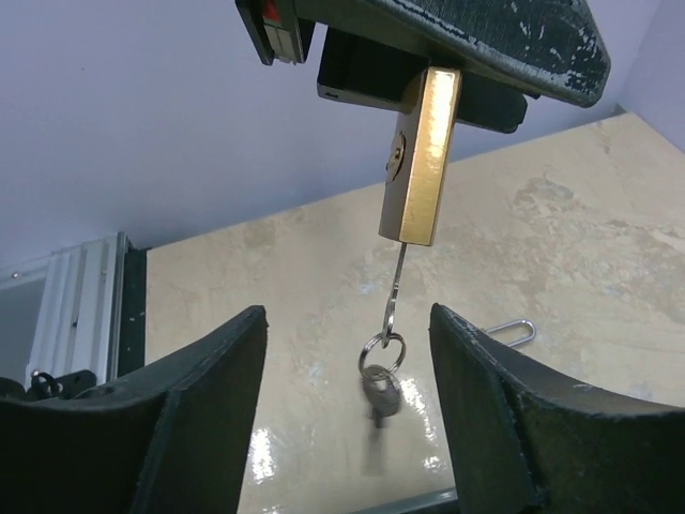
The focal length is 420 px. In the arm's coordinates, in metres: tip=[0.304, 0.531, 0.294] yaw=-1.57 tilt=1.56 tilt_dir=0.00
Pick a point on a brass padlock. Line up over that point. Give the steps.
Brass padlock: pixel (421, 161)
Going straight down, the gripper lands at: (383, 482)
Error right in the image: about 0.026 m
Error up in the image: about 0.007 m
Image right, in the arm's axes = (cos(yaw), sin(yaw)) = (cos(-1.57), sin(-1.57)) = (0.001, -1.000)
Image up, in the arm's axes = (-sin(yaw), cos(yaw)) = (1.000, 0.001)
Move = error right * image right + error up * image up = 0.026 * (0.001, -1.000) + 0.007 * (1.000, 0.001) = (0.007, -0.026) m
New position = tip + move = (0.304, 0.531) + (0.007, -0.026) = (0.311, 0.505) m
Distance to move = sqrt(0.007^2 + (-0.026)^2) = 0.027 m
Lined up before the move (within 0.02 m)? 0.027 >= 0.02, so no
